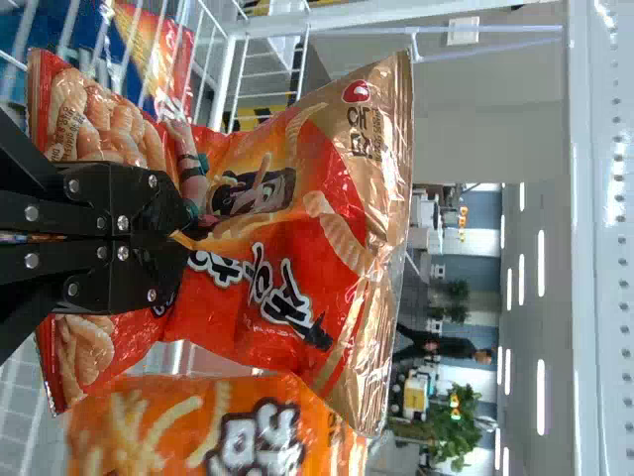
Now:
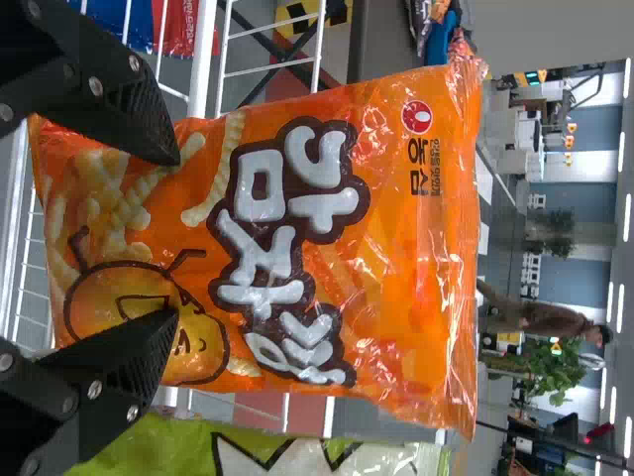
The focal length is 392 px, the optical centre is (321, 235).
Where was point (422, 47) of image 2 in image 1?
hidden
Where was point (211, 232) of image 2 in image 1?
[206, 474]
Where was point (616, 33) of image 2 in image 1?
[484, 165]
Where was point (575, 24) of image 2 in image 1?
[455, 156]
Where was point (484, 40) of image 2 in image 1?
hidden
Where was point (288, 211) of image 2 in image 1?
[255, 461]
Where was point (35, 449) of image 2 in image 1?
on the gripper
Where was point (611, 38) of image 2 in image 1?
[481, 168]
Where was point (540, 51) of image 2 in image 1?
[431, 170]
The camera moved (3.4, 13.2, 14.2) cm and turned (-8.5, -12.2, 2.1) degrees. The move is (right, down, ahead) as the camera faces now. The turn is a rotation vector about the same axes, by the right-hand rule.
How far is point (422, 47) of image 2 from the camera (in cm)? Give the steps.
Same point in image 1: hidden, so can't triangulate
Estimated depth ≈ 114.3 cm
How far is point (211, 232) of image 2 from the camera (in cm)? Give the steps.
Same point in image 1: (206, 474)
Lens distortion: small
Corrected for the turn = (206, 474) rotated by (8.5, 12.2, -2.1) degrees = (304, 396)
Parallax in y = 396 − 232 = 164 px
Pixels from centre = 396 − 235 = 161 px
Depth = (focal length × move down − pixels from centre × move ahead) / parallax = (392 × 13.2 − 161 × 14.2) / 164 = (5174.4 − 2286.2) / 164 = 2888.2 / 164 = 17.6 cm
